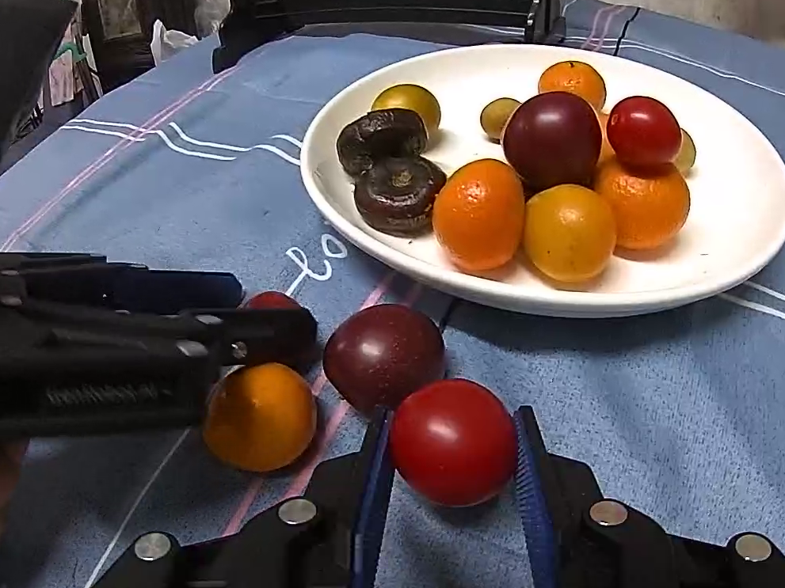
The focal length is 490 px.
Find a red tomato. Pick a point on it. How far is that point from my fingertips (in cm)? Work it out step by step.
Where the fingertips would meet: at (458, 431), depth: about 12.9 cm
Red tomato: at (453, 445), depth: about 10.6 cm
Forward = object depth - fingertip depth = 10.6 - 12.9 = -2.3 cm
Right of the fingertips: about -0.1 cm
Down from the fingertips: about -0.3 cm
Straight-line distance = sqrt(forward^2 + right^2 + down^2) = sqrt((-2.3)^2 + (-0.1)^2 + (-0.3)^2) = 2.3 cm
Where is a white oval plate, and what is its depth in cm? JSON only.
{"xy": [739, 181], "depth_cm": 22.7}
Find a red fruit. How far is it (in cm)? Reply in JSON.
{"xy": [554, 131], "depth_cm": 17.7}
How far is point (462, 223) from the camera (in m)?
0.175
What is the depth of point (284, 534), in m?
0.069
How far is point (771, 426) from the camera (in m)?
0.147
